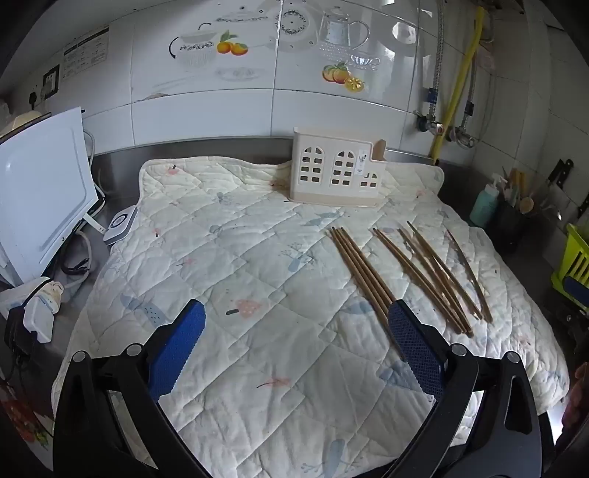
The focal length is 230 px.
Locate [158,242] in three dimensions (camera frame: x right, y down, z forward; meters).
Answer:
(-0.219, 0.008, 0.312)

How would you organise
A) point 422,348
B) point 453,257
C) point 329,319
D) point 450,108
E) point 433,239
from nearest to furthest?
1. point 422,348
2. point 329,319
3. point 453,257
4. point 433,239
5. point 450,108

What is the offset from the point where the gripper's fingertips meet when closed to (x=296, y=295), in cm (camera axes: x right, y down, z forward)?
(0.0, 3.4, 13.6)

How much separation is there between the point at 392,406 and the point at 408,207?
0.45 meters

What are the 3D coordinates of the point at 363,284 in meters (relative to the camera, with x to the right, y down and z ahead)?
(0.087, 0.061, 0.285)

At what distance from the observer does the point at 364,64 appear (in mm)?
382

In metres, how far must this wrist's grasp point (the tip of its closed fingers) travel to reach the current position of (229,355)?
0.12

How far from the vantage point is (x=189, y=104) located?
383 millimetres

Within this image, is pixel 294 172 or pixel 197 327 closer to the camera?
pixel 197 327

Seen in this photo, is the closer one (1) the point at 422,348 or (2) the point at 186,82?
(1) the point at 422,348

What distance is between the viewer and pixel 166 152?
418 millimetres

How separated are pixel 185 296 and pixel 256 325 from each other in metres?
0.10

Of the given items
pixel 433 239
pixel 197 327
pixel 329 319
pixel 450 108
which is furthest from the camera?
pixel 450 108

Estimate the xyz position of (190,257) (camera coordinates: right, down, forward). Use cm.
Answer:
(-15.1, 2.9, 29.6)

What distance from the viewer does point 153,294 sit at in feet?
0.77

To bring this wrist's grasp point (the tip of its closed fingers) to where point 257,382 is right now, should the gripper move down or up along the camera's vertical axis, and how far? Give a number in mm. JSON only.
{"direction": "down", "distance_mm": 98}

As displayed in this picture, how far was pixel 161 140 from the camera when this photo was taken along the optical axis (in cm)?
41.6

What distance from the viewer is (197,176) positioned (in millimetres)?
447

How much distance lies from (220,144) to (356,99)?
32.0 cm

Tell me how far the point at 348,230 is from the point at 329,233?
3.8 centimetres

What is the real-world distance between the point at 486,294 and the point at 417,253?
0.15 metres

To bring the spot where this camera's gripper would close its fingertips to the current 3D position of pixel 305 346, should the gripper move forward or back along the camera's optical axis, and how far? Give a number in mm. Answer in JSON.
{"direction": "forward", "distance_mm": 82}

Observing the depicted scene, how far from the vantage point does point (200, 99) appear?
38.3cm

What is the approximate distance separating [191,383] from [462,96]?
2.654ft

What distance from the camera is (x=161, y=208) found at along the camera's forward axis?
39.5 cm

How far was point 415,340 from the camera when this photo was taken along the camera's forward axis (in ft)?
0.25

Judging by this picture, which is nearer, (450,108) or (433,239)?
(433,239)
